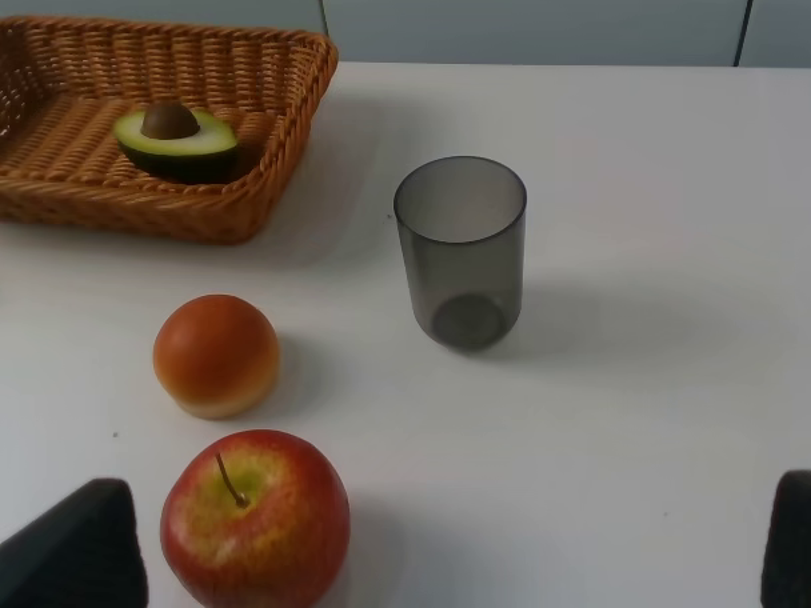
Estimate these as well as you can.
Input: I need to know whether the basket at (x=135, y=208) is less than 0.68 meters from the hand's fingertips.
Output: Yes
